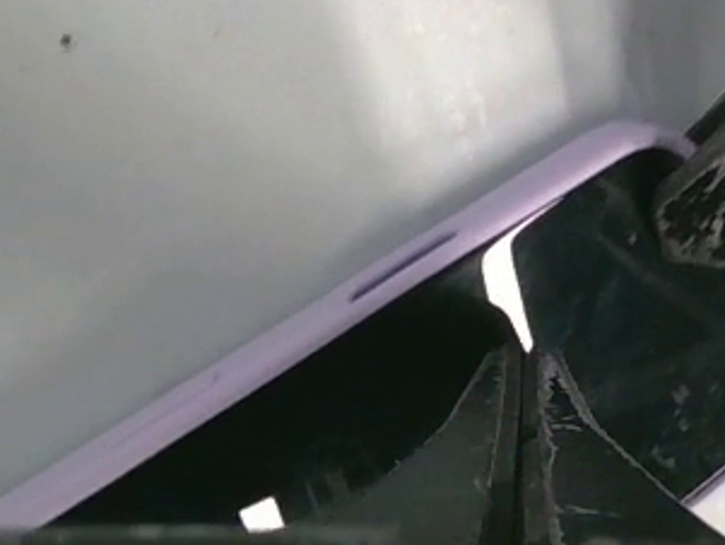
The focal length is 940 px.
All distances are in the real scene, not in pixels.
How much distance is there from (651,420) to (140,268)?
91 mm

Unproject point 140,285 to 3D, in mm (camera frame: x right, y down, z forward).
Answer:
(-30, 2, 138)

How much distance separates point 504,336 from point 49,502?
0.229 ft

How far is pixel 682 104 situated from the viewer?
0.154 meters

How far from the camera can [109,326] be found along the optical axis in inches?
5.48

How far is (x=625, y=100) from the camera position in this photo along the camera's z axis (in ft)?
0.495

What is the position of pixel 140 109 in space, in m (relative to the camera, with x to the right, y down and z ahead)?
(-0.029, -0.022, 0.131)

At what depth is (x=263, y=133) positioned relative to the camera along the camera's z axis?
0.137 m

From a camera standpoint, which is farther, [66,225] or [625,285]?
[625,285]

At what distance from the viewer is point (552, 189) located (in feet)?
0.480

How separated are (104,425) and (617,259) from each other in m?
0.083

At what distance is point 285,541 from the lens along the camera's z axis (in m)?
0.035

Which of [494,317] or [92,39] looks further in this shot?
[494,317]

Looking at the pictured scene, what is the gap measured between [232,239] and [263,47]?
0.028 m

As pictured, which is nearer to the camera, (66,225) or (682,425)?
(66,225)

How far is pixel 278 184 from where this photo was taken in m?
0.139

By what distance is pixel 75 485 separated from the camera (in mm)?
140

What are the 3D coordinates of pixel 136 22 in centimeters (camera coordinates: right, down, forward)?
(-2.9, -3.2, 12.8)

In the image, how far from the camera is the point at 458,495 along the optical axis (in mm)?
88

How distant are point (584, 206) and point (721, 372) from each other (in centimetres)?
4.7
